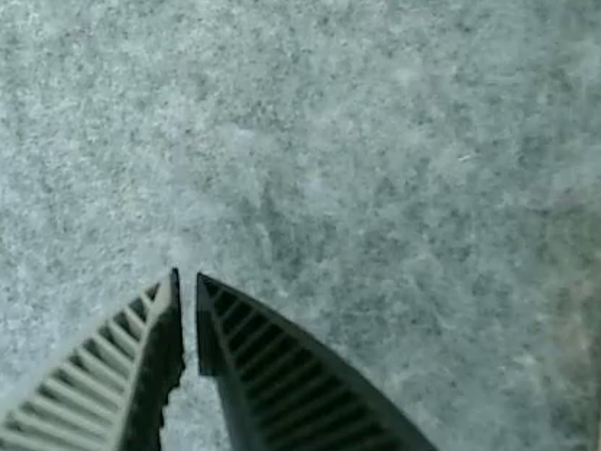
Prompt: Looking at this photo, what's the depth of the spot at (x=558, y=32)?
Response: About 15.3 centimetres.

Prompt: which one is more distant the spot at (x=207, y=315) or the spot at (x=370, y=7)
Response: The spot at (x=370, y=7).

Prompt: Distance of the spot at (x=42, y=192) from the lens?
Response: About 16.6 centimetres.

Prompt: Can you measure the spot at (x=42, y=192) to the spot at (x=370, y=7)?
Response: About 9.5 centimetres.

